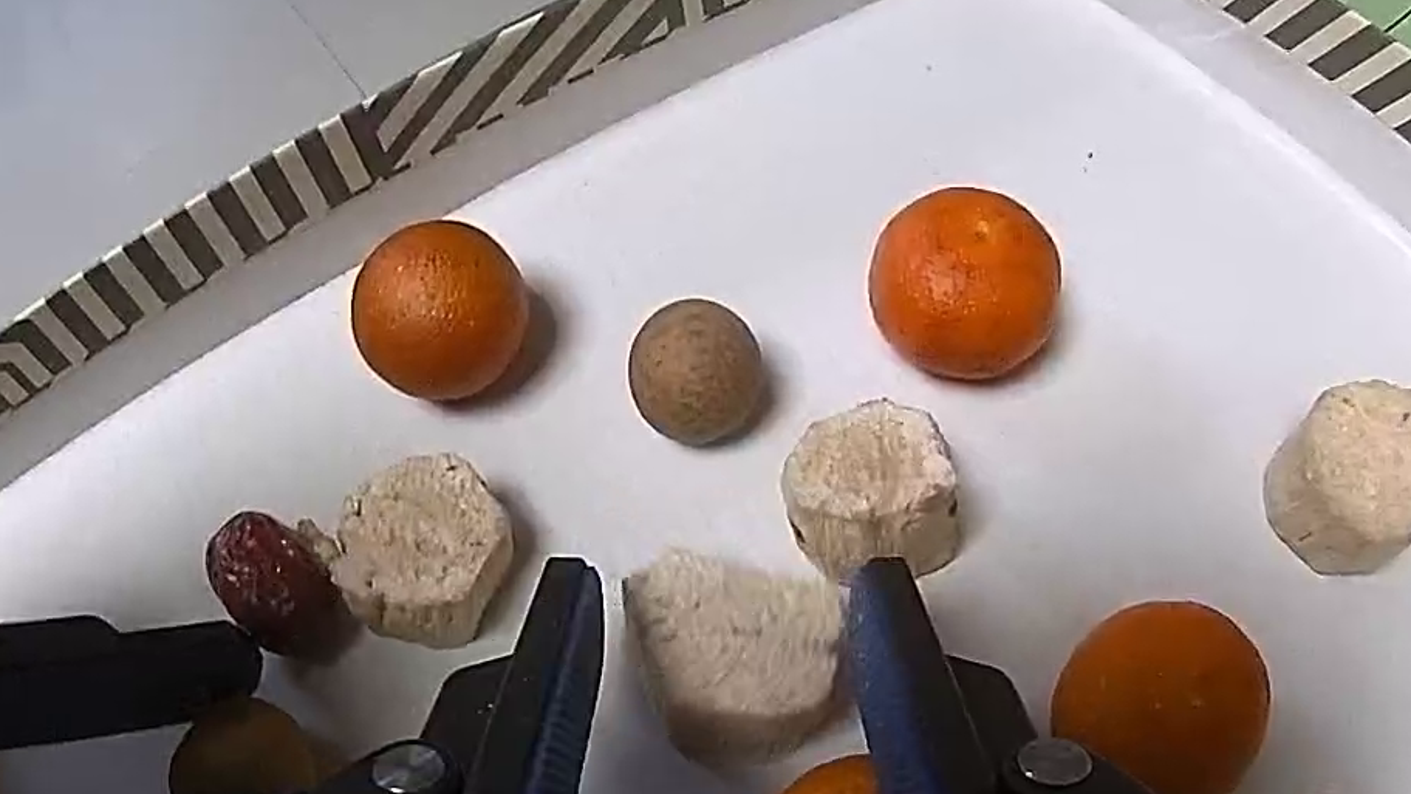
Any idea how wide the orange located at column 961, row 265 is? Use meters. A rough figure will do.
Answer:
Around 0.03 m, I'd say.
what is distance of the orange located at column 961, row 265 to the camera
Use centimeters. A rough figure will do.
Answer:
Roughly 15 cm.
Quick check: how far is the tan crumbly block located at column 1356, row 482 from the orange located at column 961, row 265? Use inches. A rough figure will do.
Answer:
roughly 3 in
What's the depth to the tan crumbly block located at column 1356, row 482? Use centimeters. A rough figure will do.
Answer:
12 cm from the camera.
